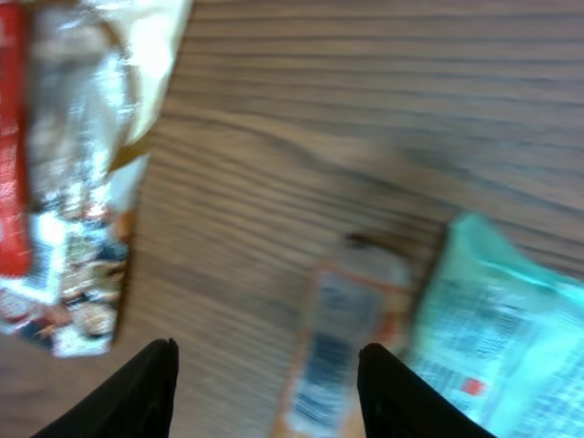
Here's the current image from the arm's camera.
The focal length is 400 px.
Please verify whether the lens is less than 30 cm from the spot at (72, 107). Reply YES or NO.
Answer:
YES
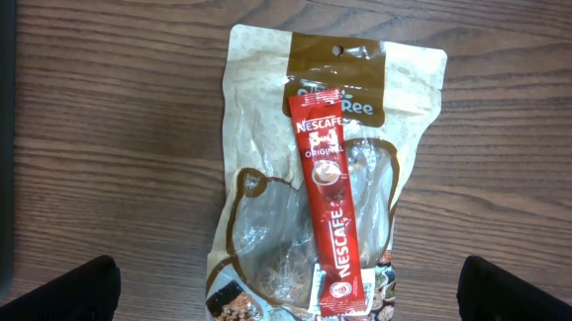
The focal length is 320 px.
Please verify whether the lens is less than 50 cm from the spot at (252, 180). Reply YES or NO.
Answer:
YES
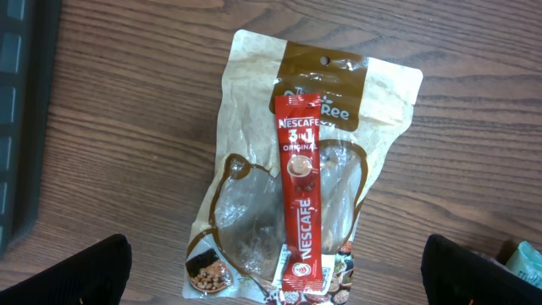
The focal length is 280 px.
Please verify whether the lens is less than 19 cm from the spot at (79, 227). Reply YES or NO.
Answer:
NO
